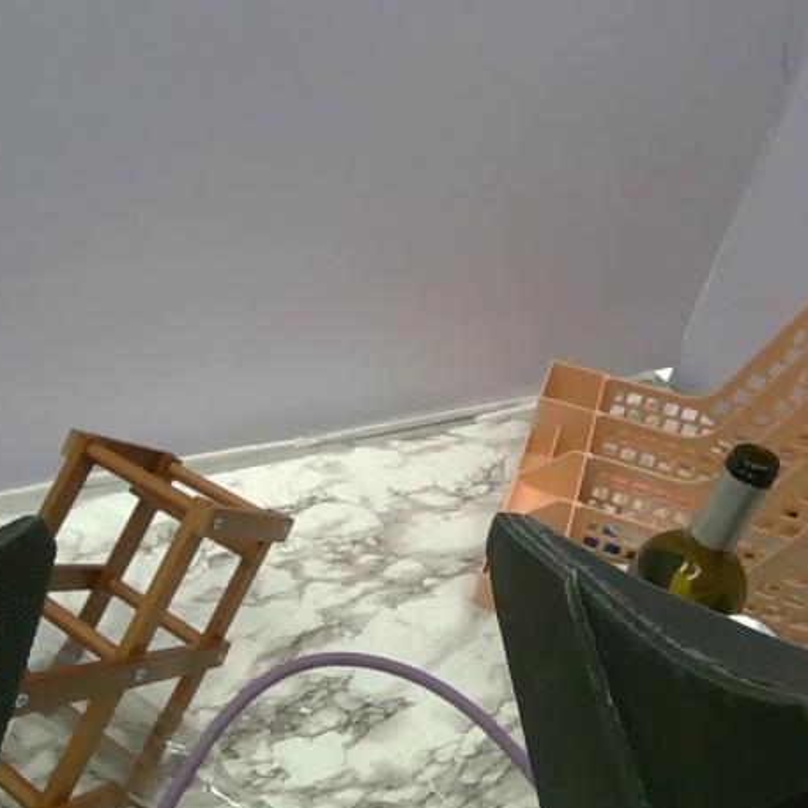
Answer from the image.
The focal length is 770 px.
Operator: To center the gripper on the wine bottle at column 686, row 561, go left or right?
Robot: right
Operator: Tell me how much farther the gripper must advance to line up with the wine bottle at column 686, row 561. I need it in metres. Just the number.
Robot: 0.173
